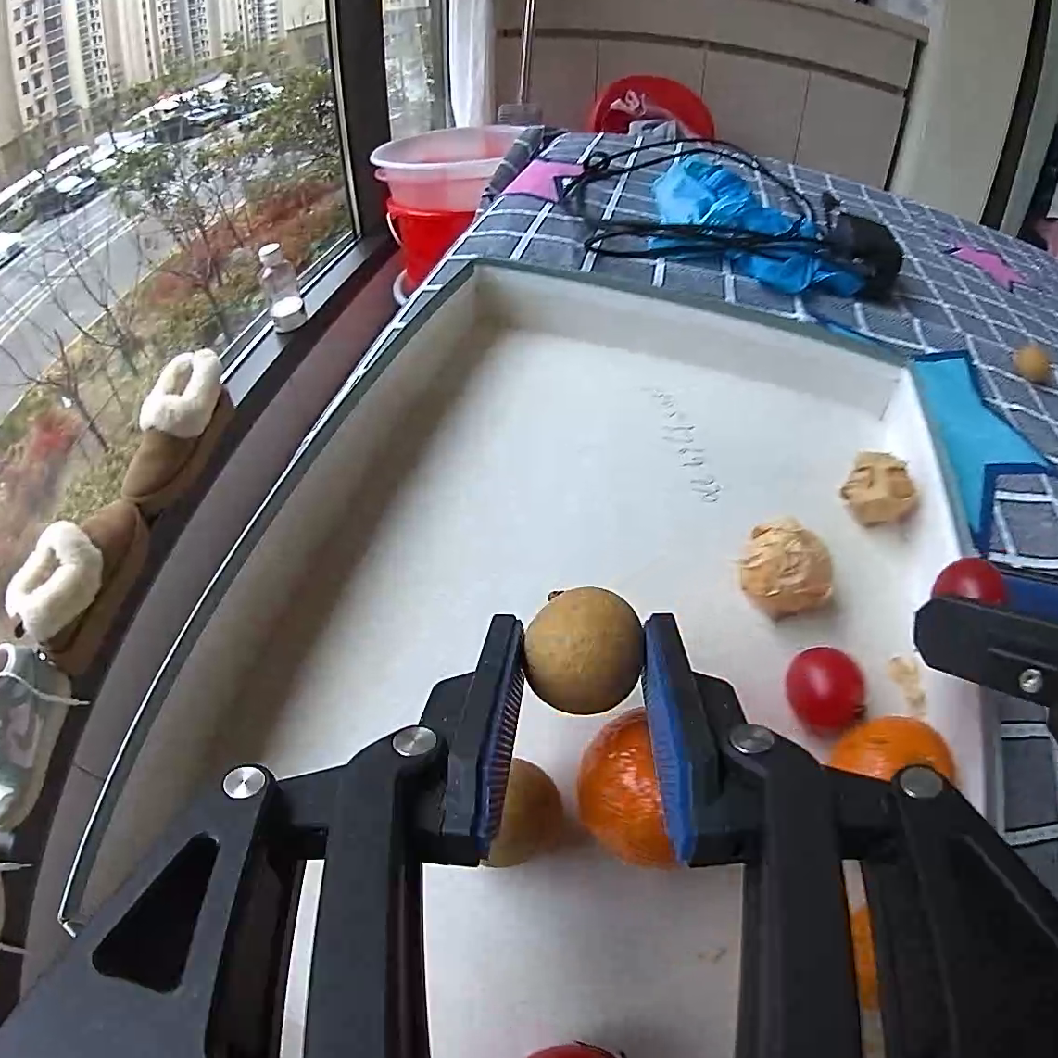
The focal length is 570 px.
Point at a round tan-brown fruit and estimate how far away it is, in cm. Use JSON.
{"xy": [585, 645], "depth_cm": 10.6}
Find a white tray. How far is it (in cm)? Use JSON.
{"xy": [503, 457], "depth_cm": 20.5}
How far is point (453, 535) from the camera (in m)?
0.18
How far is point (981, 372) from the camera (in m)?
0.28
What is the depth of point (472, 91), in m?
1.29
